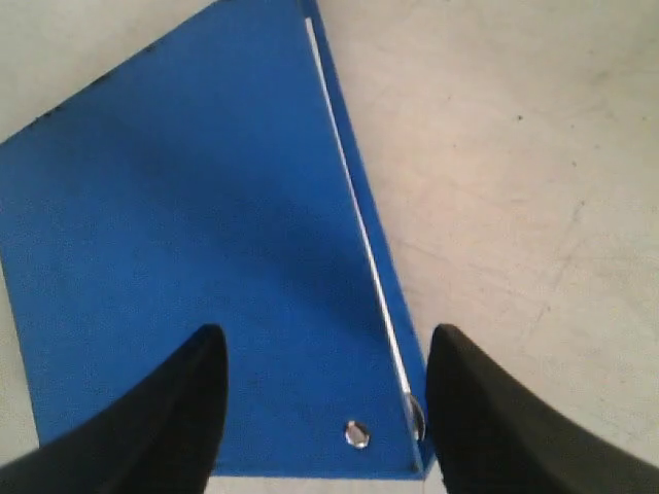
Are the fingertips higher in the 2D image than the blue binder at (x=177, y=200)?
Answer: no
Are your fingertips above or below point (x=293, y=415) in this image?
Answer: above
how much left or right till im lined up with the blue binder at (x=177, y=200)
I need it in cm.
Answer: 5.2 cm to the left
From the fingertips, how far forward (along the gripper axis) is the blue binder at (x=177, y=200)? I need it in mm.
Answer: 70 mm
